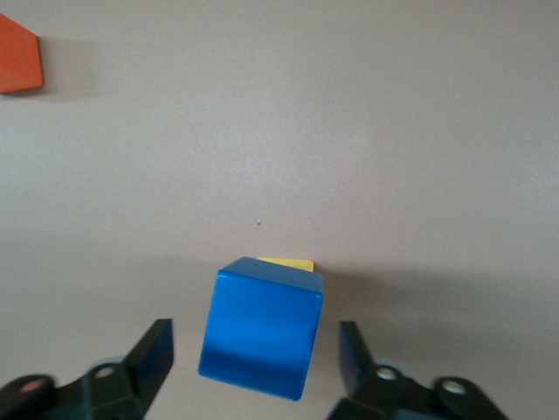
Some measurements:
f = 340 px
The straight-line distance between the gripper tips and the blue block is 0.6 centimetres.
